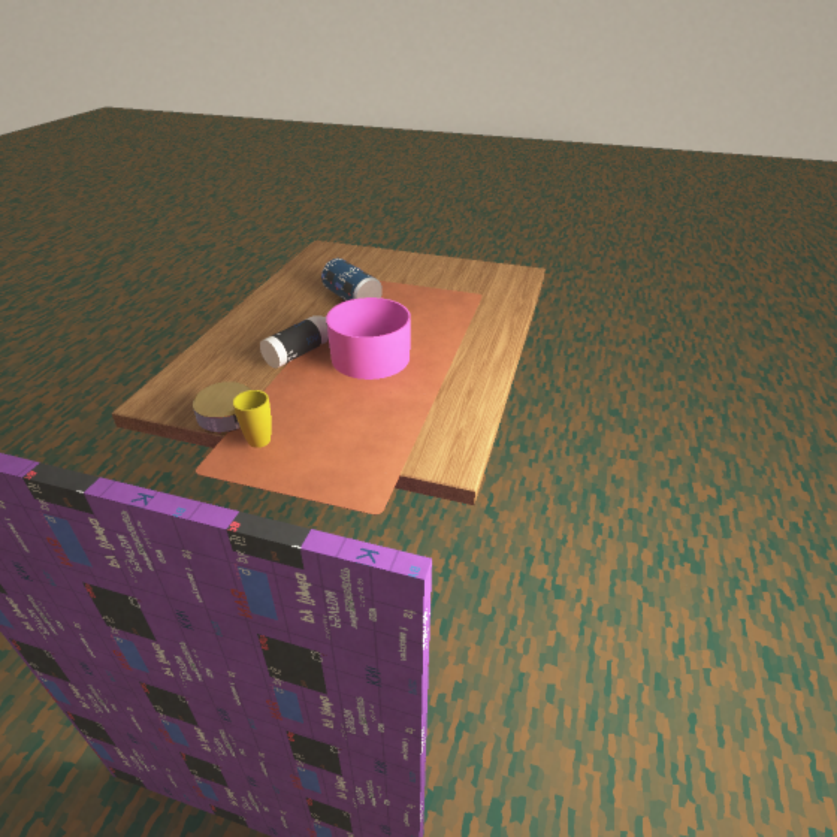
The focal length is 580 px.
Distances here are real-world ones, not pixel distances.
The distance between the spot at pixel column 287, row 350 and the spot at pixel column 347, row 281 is 8.9 inches.
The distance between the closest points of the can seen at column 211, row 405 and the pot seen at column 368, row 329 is 5.9 inches.
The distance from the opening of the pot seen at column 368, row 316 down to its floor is 2.9 inches.
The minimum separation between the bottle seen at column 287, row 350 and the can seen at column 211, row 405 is 3.4 inches.
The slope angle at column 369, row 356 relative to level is 89 deg.
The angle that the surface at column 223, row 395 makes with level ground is 0 deg.
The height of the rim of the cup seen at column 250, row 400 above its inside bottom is 2.4 inches.
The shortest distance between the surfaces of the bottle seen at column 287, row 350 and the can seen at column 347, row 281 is 2.6 inches.
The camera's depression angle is 38 deg.
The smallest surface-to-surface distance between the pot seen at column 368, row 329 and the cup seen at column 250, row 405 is 6.7 inches.
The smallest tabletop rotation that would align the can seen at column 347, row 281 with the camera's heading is 39 deg.
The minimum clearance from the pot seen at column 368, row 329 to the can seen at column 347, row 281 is 3.4 inches.
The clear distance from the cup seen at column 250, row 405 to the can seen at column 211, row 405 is 0.7 inches.
